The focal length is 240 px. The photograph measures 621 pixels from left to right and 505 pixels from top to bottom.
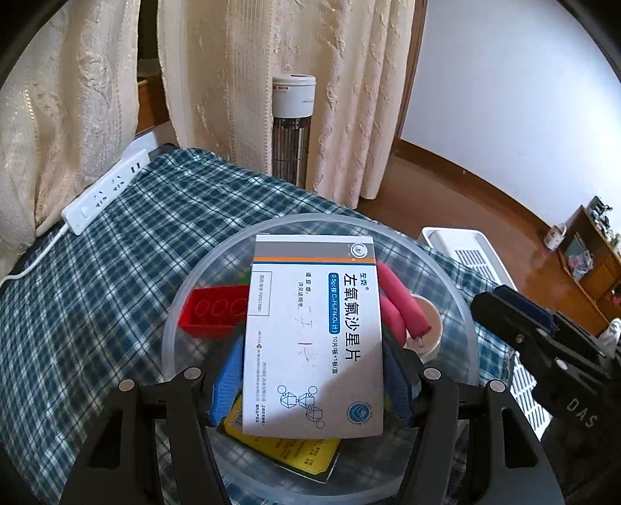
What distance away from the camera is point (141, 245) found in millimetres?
221

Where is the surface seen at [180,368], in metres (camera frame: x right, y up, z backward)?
(-0.084, -0.067, -0.126)

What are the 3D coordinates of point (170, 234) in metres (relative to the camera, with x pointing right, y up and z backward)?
(-0.157, 0.032, -0.232)

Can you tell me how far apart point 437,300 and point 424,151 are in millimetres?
2451

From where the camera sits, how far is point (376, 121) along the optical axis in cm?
106.1

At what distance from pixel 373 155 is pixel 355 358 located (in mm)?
1335

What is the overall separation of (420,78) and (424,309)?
2437 mm

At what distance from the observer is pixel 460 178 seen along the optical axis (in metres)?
1.992

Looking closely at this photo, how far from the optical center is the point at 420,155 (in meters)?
2.115

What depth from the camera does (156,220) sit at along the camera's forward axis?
0.816ft

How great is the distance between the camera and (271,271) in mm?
113

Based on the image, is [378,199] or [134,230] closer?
[134,230]

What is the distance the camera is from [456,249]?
438 millimetres

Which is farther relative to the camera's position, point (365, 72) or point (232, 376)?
point (365, 72)

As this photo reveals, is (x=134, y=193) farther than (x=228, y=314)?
Yes

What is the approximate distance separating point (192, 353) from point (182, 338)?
0.015 m

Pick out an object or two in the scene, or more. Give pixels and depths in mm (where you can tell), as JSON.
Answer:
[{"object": "red brick", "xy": [214, 311], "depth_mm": 143}, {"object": "pink roll", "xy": [400, 303], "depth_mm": 151}, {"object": "yellow packet", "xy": [295, 451], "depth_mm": 93}, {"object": "white medicine box", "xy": [314, 342], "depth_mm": 99}, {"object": "white jar", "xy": [434, 318]}, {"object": "bench", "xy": [117, 291], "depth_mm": 180}]

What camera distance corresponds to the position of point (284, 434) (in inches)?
3.15
